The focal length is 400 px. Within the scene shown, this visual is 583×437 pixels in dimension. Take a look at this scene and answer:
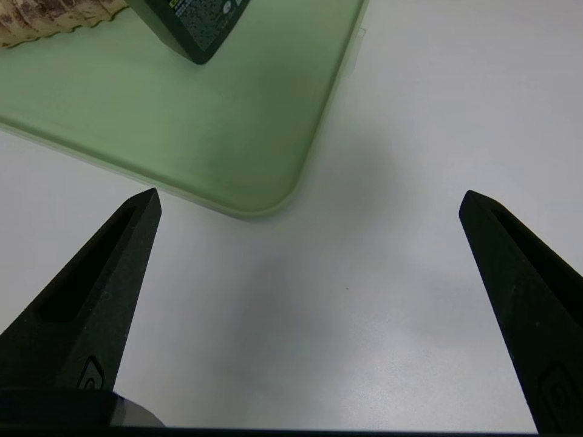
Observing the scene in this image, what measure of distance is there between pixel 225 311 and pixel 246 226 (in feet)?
0.187

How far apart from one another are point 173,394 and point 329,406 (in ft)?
0.332

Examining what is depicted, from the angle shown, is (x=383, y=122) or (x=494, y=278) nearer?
(x=494, y=278)

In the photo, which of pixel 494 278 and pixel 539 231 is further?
pixel 539 231

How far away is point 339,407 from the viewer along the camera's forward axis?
242mm

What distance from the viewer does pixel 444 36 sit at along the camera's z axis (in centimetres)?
25.0

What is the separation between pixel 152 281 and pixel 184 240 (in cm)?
3.6

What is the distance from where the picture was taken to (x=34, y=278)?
0.886 ft

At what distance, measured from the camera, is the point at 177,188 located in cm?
26.0

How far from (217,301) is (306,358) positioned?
6.7 cm

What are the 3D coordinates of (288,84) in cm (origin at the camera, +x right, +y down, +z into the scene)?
(-0.2, -8.8, 25.7)

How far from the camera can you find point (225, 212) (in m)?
0.257

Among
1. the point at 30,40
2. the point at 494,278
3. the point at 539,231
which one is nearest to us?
the point at 494,278

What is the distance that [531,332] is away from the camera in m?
0.083

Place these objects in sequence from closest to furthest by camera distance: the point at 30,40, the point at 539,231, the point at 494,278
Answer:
the point at 494,278 < the point at 539,231 < the point at 30,40

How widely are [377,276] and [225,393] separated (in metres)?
0.123

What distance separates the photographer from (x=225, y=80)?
262 millimetres

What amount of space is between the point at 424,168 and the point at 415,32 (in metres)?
0.087

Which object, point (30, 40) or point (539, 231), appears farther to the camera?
point (30, 40)

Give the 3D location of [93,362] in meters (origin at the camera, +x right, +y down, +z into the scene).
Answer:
(-0.036, 0.026, 0.070)

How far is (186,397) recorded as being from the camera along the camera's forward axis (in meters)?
0.253

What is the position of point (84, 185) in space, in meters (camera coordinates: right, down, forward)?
(-0.145, -0.023, 0.270)

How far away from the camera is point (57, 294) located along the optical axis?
0.240 ft
